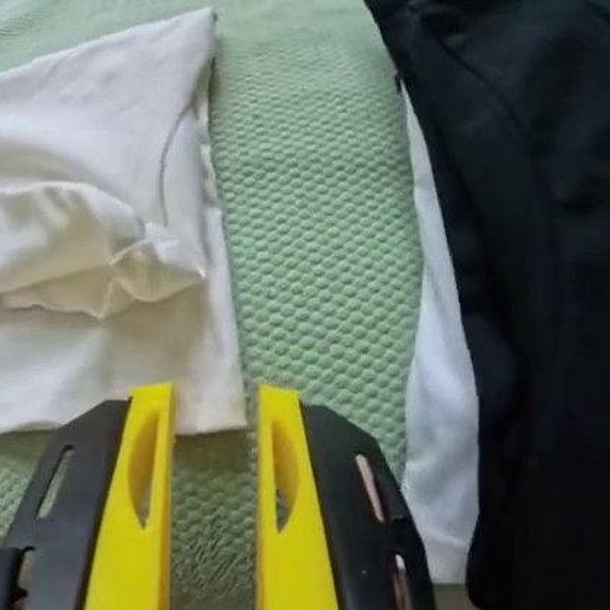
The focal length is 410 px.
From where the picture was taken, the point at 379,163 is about 221 mm away.
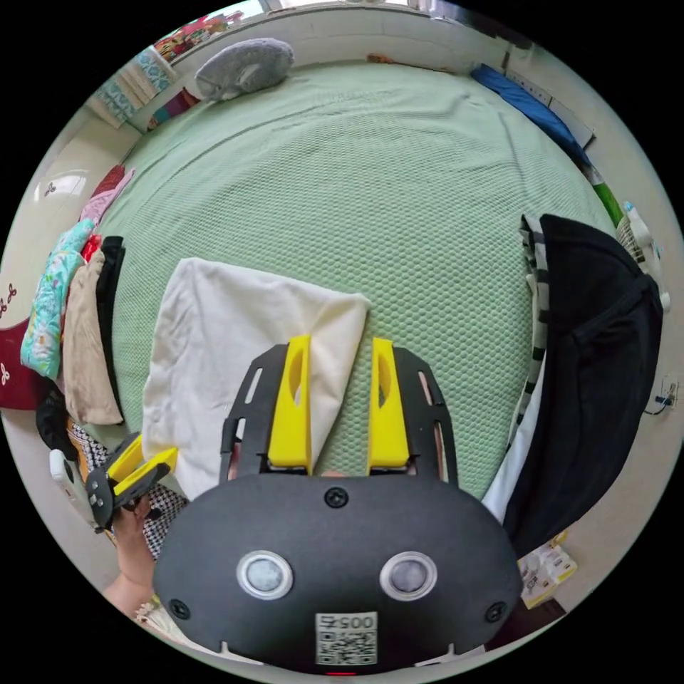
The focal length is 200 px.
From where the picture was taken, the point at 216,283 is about 170 mm away.
